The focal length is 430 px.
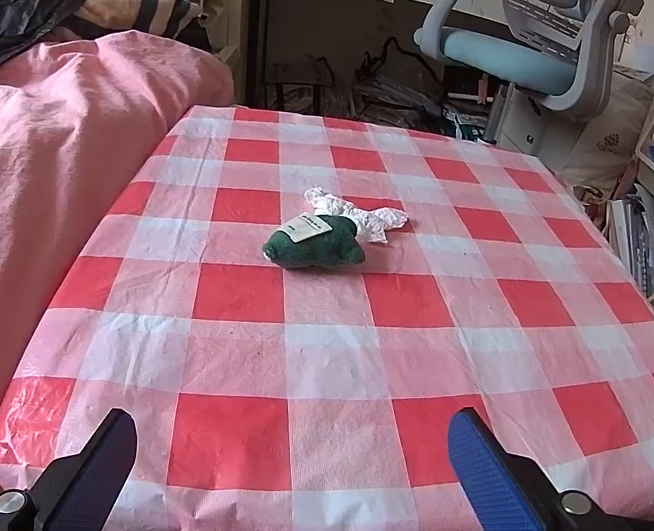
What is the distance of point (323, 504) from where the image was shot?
17.0 cm

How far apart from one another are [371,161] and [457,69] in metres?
1.44

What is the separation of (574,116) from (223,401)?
0.84 meters

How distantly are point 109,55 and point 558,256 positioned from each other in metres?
0.63

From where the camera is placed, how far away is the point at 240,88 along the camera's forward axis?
124.6 cm

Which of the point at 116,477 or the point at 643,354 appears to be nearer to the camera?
the point at 116,477

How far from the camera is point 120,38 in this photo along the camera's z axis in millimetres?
546

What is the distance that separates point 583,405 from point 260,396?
0.676 ft

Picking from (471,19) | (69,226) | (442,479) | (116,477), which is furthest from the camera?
(471,19)

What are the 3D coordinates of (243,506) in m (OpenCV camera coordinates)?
(-0.035, 0.104, 0.163)

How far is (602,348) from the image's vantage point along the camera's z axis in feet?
0.92

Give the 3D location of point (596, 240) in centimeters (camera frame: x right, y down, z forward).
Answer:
(30.3, -3.4, 41.4)

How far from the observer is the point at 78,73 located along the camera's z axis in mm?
451

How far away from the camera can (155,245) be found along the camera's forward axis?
0.30 metres

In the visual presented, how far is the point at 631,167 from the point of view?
34.59 inches

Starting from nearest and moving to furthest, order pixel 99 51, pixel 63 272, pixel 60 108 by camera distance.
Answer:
pixel 63 272 < pixel 60 108 < pixel 99 51

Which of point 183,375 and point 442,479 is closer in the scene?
point 442,479

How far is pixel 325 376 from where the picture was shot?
23.1cm

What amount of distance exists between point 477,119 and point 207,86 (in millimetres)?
1176

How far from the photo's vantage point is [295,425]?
20.3 cm

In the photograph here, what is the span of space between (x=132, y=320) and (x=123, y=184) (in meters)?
0.18

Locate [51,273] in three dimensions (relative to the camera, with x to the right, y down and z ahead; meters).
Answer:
(-0.191, 0.003, 0.255)

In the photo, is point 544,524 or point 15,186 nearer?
point 544,524
